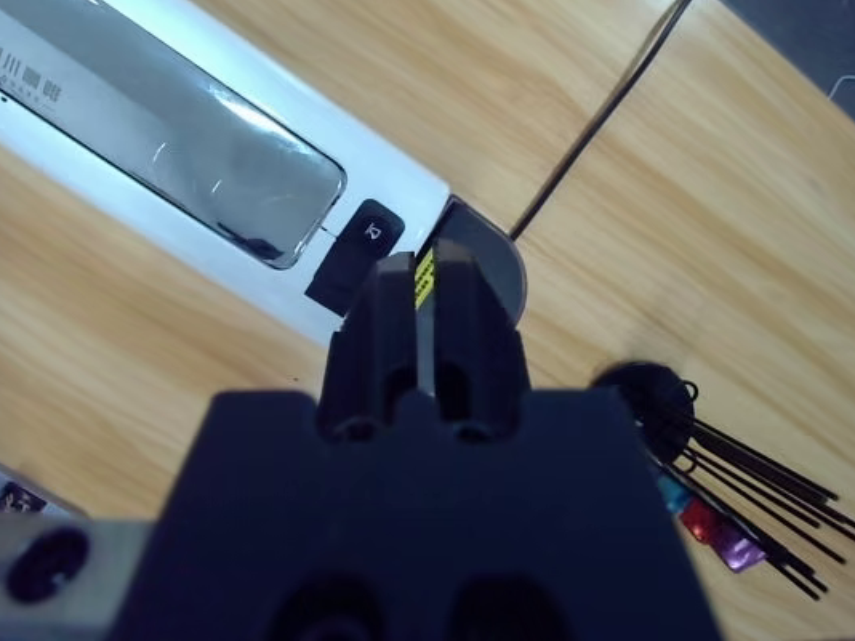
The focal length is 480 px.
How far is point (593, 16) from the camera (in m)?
0.416
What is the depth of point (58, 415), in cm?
39.6
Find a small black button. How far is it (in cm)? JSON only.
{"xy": [372, 233], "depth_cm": 19.2}
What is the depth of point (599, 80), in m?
0.421
